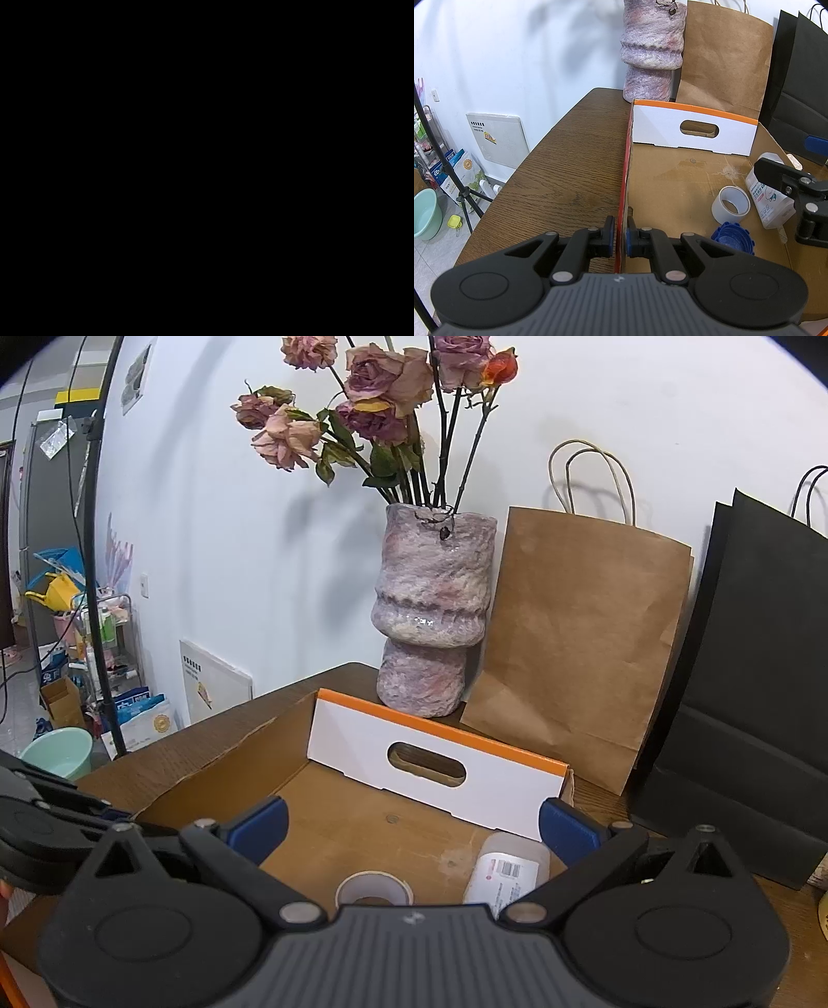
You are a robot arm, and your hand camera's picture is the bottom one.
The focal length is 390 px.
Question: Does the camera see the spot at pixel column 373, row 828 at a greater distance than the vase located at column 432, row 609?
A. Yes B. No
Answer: B. No

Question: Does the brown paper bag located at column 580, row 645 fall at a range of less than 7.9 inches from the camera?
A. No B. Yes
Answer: A. No

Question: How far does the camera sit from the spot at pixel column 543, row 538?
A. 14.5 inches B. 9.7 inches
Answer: A. 14.5 inches

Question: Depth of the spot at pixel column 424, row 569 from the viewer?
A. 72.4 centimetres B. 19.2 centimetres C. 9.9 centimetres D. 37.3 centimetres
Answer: D. 37.3 centimetres

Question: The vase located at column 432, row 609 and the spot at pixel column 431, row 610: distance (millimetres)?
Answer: 2 millimetres

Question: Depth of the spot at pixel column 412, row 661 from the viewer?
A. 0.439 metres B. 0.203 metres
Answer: A. 0.439 metres

